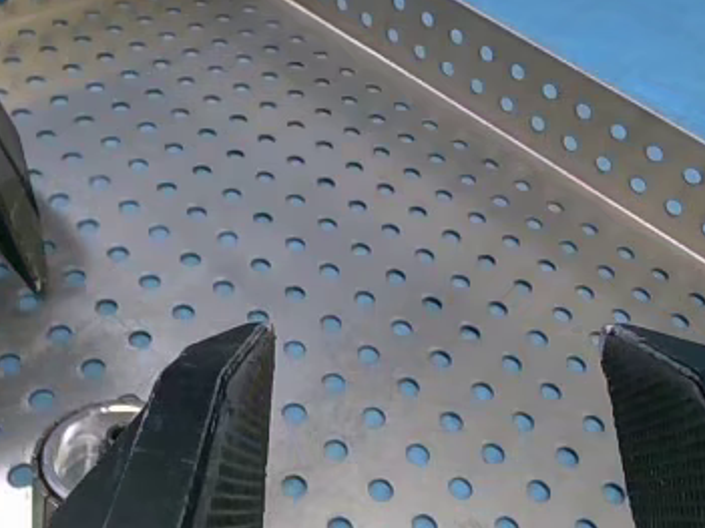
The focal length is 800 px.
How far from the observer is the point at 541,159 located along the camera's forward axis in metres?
0.302

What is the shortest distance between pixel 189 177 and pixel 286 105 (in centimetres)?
5.7

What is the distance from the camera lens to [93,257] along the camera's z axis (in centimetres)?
22.5

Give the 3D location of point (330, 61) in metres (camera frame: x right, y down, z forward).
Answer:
(-0.009, -0.083, 0.322)

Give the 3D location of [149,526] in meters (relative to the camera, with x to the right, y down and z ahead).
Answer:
(-0.016, 0.021, 0.063)

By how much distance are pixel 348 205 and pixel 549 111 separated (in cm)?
8.9

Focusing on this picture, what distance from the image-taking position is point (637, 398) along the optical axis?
9.4 cm

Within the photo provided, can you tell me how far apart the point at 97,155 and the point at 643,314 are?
0.604 feet

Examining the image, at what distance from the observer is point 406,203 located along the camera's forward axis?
26.7 cm

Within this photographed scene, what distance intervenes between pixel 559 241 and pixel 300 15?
0.157 meters

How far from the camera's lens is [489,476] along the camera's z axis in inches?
7.83

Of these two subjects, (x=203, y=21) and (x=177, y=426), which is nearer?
(x=177, y=426)

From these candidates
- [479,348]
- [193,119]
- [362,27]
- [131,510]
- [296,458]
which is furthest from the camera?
[362,27]

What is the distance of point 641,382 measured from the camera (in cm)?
9.3

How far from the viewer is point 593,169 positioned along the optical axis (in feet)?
0.957

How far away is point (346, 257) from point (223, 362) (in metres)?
0.159

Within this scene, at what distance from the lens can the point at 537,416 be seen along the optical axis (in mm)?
215

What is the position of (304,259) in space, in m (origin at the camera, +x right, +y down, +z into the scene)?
(-0.015, -0.001, 0.240)

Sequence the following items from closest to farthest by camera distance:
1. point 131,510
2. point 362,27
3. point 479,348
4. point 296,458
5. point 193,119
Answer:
point 131,510 → point 296,458 → point 479,348 → point 193,119 → point 362,27

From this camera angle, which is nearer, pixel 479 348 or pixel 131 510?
pixel 131 510

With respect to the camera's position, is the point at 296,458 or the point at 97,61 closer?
the point at 296,458

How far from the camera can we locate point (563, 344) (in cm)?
23.5

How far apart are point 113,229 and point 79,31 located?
0.111 m
